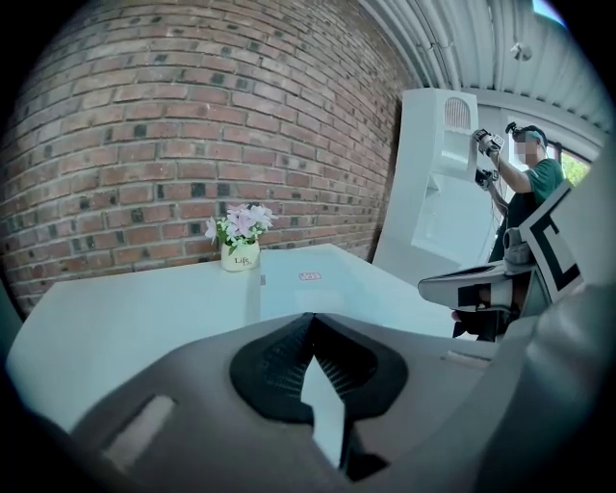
Input: What depth does the camera see the board @ (309, 288) at in centimetres? Use a full sentence.
Output: The camera sees the board @ (309, 288) at a depth of 28.8 cm.
Input: What's the depth of pixel (176, 204) in this frame in centimetres? Tell me briefly.
Output: The depth of pixel (176, 204) is 32.0 cm.
Input: how far pixel (183, 187) from the board @ (309, 288)
Answer in centimetres. Use a full sentence.
Output: The Euclidean distance from pixel (183, 187) to the board @ (309, 288) measures 43.4 cm.
Input: Estimate how far from the lens pixel (221, 290) is. Answer in centimetres. Tell me briefly.
Output: The scene depth at pixel (221, 290) is 31.7 cm.
Input: dist pixel (275, 243) to pixel (176, 204) in centimetres? Tell me briefly.
Output: The distance separating pixel (275, 243) and pixel (176, 204) is roughly 37.0 cm.
Input: Depth-wise, pixel (174, 228) or pixel (275, 243): which comes first? Use a full sentence.
Output: In the depth comparison of pixel (174, 228) and pixel (275, 243), the closer one is pixel (174, 228).
